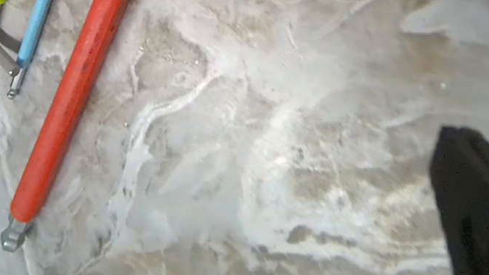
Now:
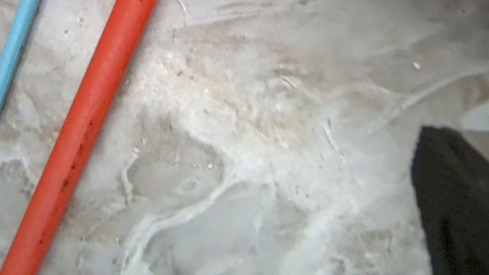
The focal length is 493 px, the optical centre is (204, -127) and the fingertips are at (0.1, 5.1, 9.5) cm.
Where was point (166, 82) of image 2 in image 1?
out of view
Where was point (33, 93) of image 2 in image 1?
[70, 1]
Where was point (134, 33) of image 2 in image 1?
out of view
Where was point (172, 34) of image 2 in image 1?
out of view
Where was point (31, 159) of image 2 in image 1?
[66, 55]
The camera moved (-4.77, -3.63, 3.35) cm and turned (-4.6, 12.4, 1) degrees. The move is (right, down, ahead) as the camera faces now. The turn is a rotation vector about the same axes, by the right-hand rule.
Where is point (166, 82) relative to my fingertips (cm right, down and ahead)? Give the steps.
In image 1: out of view, so can't triangulate
Depth ~ 17.0 cm
Right of the camera ~ -1.3 cm
Down from the camera ~ 6.7 cm
Offset = (right, down, depth) - fingertips = (-1.3, 6.7, 17.0) - (0.1, 5.1, 9.5) = (-1.4, 1.6, 7.5) cm
Between the fingers? no
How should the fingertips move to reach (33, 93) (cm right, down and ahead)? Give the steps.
In image 1: (70, 1)
Lens distortion: small
Corrected for the turn = (70, 1) rotated by (4.6, -12.4, -1) degrees = (-48, -28)
Parallax in y = -28 - 93 = -121 px
Pixels from centre = -28 - (-127) = 99 px
Depth = (focal length * move down - pixels from centre * move ahead) / parallax = (493 * (-3.63) - 99 * 3.35) / (-121) = (-1789.59 - 331.65) / (-121) = -2121.24 / (-121) = 17.5 cm
Right of the camera ~ -6.1 cm
Down from the camera ~ 7.3 cm
Offset = (right, down, depth) - fingertips = (-6.1, 7.3, 17.5) - (0.1, 5.1, 9.5) = (-6.2, 2.2, 8.0) cm
Between the fingers? no
